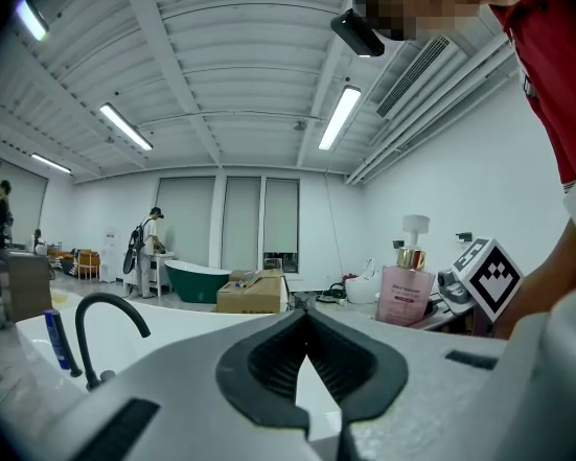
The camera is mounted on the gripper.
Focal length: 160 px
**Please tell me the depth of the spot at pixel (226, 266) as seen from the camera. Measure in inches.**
132.4

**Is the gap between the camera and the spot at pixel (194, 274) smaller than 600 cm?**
Yes.

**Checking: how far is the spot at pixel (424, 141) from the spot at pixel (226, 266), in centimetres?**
441.0

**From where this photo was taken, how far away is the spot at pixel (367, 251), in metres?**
3.410

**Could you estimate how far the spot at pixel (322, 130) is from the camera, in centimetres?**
245.3

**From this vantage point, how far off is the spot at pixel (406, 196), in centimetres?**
228.3

